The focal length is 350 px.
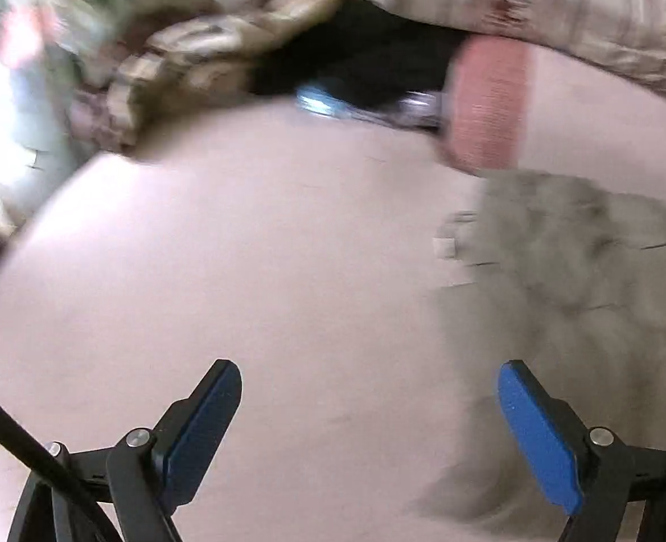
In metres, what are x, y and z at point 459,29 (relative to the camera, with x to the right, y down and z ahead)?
(0.198, -0.399, 0.451)

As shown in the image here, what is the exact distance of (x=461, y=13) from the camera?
0.393m

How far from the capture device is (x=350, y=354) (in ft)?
0.905

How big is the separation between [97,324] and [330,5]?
1.936ft

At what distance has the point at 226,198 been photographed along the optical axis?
0.412m

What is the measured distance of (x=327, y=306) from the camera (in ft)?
1.012

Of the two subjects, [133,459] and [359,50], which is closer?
[133,459]

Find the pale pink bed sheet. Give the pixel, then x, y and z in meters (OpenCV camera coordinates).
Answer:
(236, 273), at (-0.095, 0.003, 0.335)

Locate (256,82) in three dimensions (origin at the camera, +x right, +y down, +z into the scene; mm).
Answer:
(-147, -341, 565)

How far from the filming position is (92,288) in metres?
0.325

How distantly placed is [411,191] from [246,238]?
0.209 m

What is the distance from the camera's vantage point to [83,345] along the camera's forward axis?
0.277 m

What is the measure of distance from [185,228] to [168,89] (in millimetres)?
305

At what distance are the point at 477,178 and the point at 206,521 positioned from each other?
51.8cm

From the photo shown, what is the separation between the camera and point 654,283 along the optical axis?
0.177m

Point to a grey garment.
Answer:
[617,330]

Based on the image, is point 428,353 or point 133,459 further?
point 428,353

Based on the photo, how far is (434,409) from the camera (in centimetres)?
23.7

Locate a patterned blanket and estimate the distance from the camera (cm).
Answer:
(190, 51), 47.7 cm

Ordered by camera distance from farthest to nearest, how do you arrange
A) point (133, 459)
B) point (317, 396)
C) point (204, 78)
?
1. point (204, 78)
2. point (317, 396)
3. point (133, 459)

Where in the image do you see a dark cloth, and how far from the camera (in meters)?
(373,51), 0.510 meters
